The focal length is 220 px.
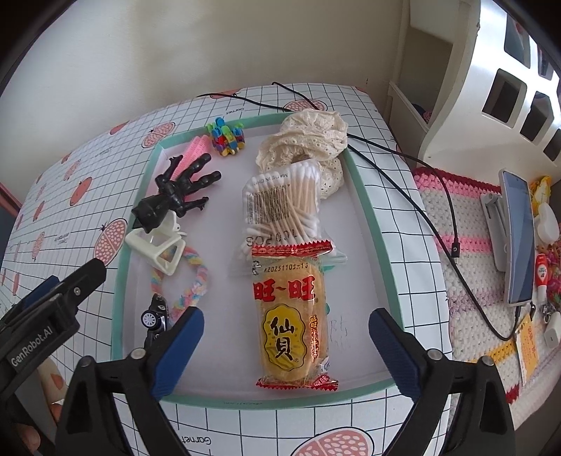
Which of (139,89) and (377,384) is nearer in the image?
(377,384)

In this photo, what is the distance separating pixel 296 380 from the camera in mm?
120

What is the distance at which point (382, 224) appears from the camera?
19.4 centimetres

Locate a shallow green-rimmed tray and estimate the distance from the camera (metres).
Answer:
(360, 182), 0.180 metres

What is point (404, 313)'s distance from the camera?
0.518 feet

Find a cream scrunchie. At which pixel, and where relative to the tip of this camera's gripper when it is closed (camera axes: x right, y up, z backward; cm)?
(308, 136), offset (2.1, 13.9, -5.2)

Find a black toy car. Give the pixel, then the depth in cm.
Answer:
[154,315], 12.5 cm

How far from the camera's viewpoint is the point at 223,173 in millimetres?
230

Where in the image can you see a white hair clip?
(158, 245)

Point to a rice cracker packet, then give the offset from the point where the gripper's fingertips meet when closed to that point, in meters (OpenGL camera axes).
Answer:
(293,315), offset (0.004, -0.004, 0.005)

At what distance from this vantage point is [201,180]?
199mm

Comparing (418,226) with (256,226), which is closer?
(256,226)

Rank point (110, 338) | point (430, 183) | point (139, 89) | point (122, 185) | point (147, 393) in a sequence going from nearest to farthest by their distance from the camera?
1. point (147, 393)
2. point (110, 338)
3. point (430, 183)
4. point (122, 185)
5. point (139, 89)

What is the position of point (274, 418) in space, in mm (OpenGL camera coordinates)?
(-8, -134, -130)

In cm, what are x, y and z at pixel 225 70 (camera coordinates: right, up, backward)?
(-13.2, 39.8, -35.1)

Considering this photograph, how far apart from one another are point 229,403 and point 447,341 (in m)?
0.190

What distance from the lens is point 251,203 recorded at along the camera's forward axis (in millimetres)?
165

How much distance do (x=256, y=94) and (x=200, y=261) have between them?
331 mm

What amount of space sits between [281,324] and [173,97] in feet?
1.880

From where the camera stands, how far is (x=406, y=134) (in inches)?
13.08

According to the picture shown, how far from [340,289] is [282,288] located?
63 mm

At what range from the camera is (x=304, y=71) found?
35.8 centimetres

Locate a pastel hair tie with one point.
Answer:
(199, 279)
